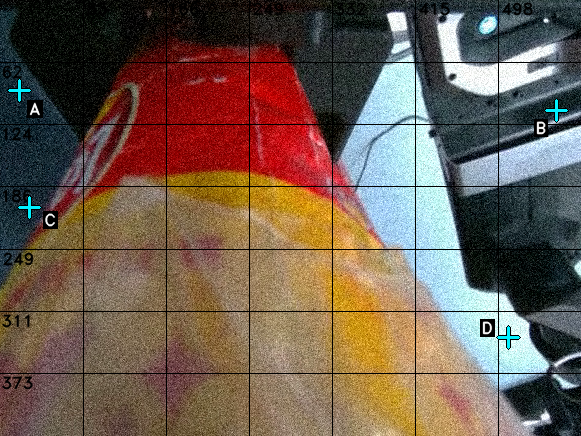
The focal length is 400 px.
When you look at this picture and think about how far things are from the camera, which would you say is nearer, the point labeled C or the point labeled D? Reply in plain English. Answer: Comparing the point labeled C and the point labeled D, the smaller distance from the camera belongs to the point labeled C.
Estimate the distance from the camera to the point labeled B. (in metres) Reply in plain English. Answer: The image puts the point labeled B at a depth of 0.439 m.
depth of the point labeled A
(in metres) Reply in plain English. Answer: The range from the camera to the point labeled A is 0.266 m.
